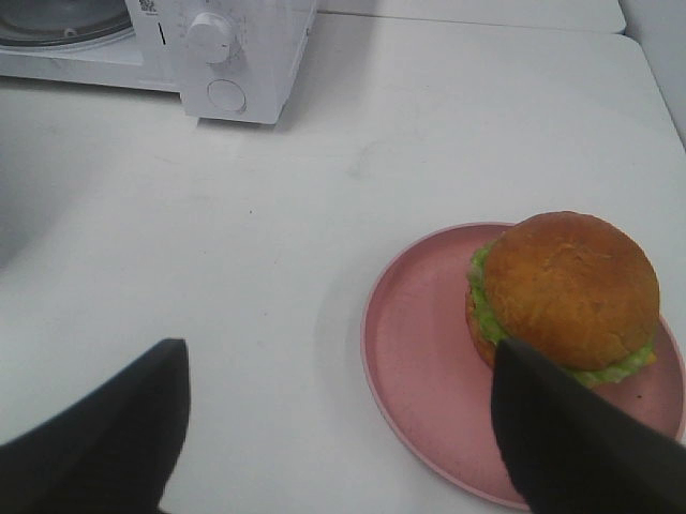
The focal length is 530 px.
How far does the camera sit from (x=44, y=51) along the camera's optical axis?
52.9cm

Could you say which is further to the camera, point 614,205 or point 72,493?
point 614,205

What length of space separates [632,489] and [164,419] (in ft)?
0.26

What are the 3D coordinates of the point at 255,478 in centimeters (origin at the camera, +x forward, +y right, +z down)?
(32.6, -5.3, 14.6)

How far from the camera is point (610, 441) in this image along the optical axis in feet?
0.26

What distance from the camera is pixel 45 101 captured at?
55.9 centimetres

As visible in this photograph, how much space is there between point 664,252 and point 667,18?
305 millimetres

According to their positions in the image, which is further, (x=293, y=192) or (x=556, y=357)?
(x=293, y=192)

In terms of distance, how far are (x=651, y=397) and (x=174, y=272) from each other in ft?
1.15

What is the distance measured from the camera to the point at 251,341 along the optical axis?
0.38 meters

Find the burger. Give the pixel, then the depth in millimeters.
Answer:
[562, 290], 304 millimeters

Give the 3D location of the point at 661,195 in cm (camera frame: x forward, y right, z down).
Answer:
(48.0, 28.2, -3.6)

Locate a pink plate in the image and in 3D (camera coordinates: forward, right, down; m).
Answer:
[419, 353], at (0.370, 0.053, 0.081)

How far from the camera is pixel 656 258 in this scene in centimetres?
43.4

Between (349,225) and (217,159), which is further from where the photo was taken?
(217,159)

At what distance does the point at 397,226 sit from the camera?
45.3 cm

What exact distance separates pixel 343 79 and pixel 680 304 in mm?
384

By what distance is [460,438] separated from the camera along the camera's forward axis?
334mm

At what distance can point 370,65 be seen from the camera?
60.6 cm
